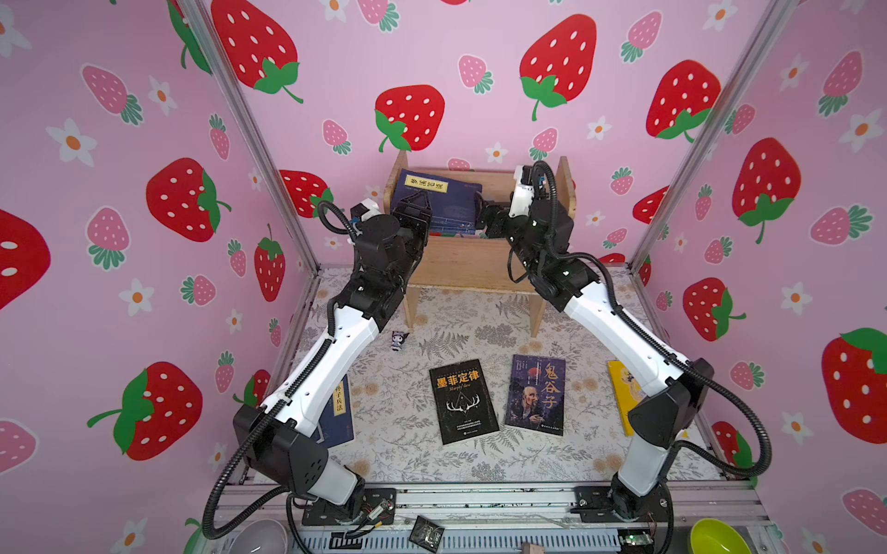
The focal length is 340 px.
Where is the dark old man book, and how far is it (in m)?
(536, 394), 0.912 m
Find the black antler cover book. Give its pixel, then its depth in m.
(465, 410), 0.884 m
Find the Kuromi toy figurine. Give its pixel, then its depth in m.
(397, 338), 1.011 m
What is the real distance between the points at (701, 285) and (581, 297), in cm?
64.2
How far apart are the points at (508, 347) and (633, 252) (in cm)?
63.2
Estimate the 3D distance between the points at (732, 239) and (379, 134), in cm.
94.6
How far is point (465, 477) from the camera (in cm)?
79.8
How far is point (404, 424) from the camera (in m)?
0.88
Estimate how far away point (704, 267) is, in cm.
92.1
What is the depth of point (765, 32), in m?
0.73
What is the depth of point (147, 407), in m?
0.61
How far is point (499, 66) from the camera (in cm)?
80.4
